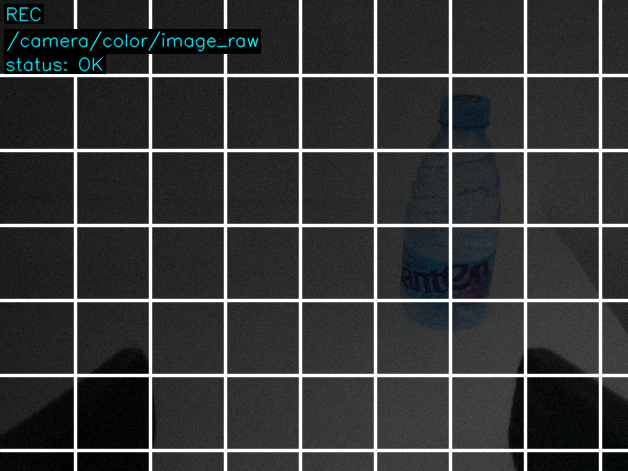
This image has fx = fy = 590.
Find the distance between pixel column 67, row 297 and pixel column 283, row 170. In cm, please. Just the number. 26.0
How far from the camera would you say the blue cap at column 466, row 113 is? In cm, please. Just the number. 38.0
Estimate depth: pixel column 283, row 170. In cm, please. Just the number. 63.8
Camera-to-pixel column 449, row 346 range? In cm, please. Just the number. 43.4
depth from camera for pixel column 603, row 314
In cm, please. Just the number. 47.1
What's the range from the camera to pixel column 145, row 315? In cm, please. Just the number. 45.9
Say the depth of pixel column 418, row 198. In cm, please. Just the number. 41.7
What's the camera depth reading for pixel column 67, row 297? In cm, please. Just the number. 48.0
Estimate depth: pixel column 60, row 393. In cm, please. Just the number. 38.2
